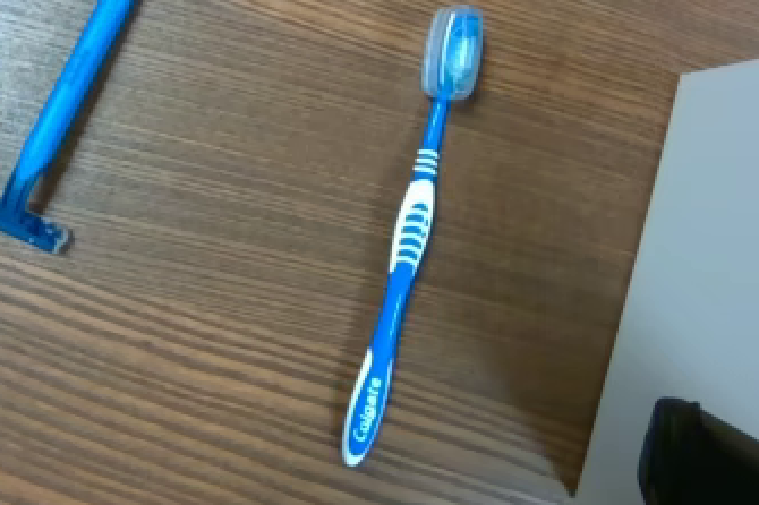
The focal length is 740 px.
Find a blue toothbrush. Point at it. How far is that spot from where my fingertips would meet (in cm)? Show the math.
Where the fingertips would meet: pixel (285, 434), depth: about 9.5 cm
Blue toothbrush: pixel (456, 32), depth: about 27.7 cm
Ahead = object depth - fingertip depth = 27.7 - 9.5 = 18.2 cm
Right of the fingertips: about 6.3 cm
Down from the fingertips: about -8.7 cm
Distance = sqrt(ahead^2 + right^2 + down^2) = sqrt(18.2^2 + 6.3^2 + (-8.7)^2) = 21.1 cm
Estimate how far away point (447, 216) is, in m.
0.299
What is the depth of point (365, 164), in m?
0.297
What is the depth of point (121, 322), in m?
0.289
